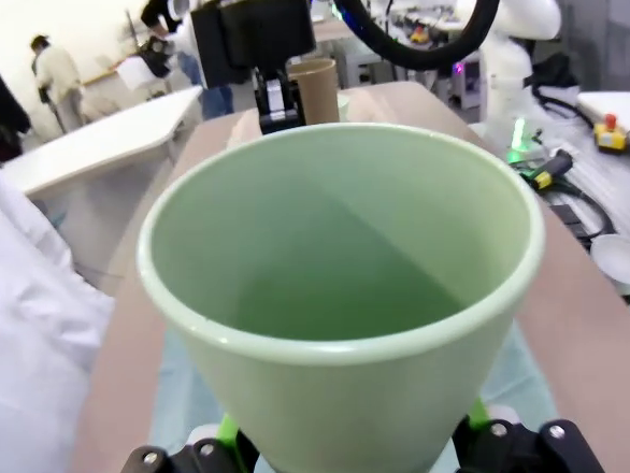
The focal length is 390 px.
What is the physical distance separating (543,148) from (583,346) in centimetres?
66.0

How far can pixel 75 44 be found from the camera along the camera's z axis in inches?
141.16

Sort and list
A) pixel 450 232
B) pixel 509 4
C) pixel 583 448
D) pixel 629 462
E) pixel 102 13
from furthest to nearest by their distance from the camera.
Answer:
pixel 102 13
pixel 509 4
pixel 629 462
pixel 450 232
pixel 583 448

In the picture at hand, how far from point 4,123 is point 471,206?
9.953 ft

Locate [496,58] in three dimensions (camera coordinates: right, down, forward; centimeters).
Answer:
(41.9, -42.0, 78.1)

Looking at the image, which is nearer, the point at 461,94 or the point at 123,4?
the point at 461,94

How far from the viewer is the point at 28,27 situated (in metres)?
3.23

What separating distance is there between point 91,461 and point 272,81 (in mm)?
374

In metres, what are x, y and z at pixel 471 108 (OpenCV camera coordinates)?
(1.267, -1.057, 2.900)

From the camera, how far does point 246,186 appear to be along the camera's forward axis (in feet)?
0.35

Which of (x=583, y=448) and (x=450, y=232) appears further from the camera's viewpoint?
(x=450, y=232)

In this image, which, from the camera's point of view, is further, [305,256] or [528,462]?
[305,256]

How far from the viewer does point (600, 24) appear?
2.52 m

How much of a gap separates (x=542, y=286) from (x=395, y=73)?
2.08 meters

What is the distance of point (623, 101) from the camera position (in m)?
0.92

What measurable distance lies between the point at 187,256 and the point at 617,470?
33.8cm

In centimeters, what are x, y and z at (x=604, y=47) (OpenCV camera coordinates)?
(270.6, -181.7, 263.4)

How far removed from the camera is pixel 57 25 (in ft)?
11.04

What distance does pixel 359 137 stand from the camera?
108 millimetres

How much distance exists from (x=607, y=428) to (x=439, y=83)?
7.654 ft

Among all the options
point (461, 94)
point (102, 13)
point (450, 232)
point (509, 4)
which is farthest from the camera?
point (102, 13)

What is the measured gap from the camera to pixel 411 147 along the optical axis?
0.338 feet

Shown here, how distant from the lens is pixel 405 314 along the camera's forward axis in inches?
5.32
